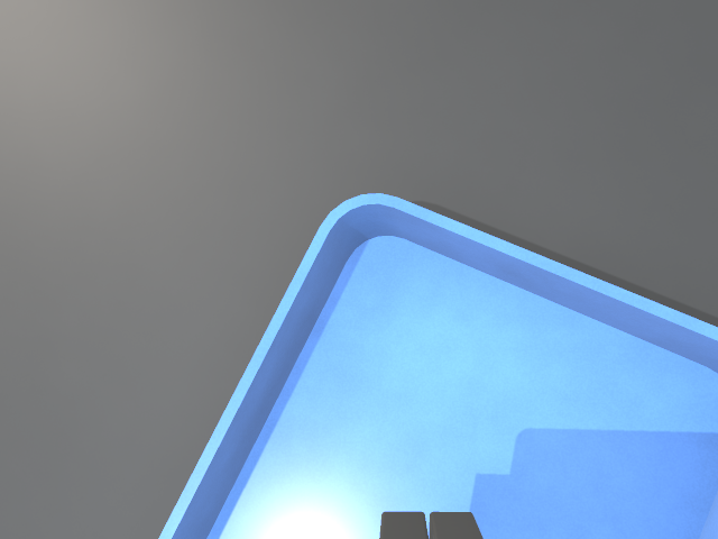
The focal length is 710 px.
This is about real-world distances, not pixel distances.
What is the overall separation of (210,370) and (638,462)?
0.16 metres

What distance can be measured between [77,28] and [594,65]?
241 millimetres

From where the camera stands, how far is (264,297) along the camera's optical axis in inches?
11.49

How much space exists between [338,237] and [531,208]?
0.08 meters

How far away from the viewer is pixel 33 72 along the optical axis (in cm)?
34.2

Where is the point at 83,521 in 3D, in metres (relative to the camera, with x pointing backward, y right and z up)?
(-0.279, -0.109, -0.100)

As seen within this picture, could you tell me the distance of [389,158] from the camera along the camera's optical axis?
0.980 ft

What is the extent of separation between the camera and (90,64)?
0.34 metres

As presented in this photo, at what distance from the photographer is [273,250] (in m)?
0.30

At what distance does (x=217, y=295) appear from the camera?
29.5 cm

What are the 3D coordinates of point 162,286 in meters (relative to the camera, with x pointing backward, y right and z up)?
(-0.301, -0.084, -0.007)

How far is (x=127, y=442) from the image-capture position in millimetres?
285

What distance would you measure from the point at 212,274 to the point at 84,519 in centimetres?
10.9

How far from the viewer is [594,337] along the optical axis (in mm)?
263
